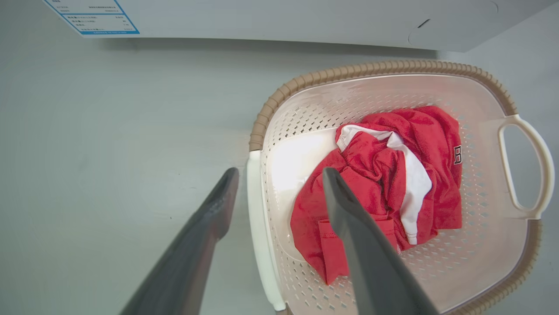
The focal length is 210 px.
Please tell me the depth of pixel <479, 106> as seen from the camera. Use a full sentence.

The estimated depth of pixel <479, 106> from the camera is 22.9 cm.

I need to know which is nearer the camera, pixel <501, 19> or pixel <506, 116>. Use a full sentence.

Of pixel <501, 19> and pixel <506, 116>, the shallower in depth is pixel <506, 116>.

I'm wondering how far pixel <94, 289> is from pixel <479, 106>. Use a full sentence.

The Euclidean distance from pixel <479, 106> to pixel <94, 289> measures 50.8 cm.

From where this photo was taken, how far away is pixel <170, 232>? Use a full sentence.

Pixel <170, 232> appears at a camera distance of 27.8 cm.

What is the depth value of pixel <240, 103>? Use a full sentence.

Pixel <240, 103> is at a depth of 31.7 cm.

I'd like the distance from the camera to pixel <94, 289>. Use a full sentence.

Along the camera's viewing axis, pixel <94, 289> is 25.4 cm out.

distance camera pixel <464, 148>
Use a full sentence.

From the lens, pixel <464, 148> is about 25.9 cm away.

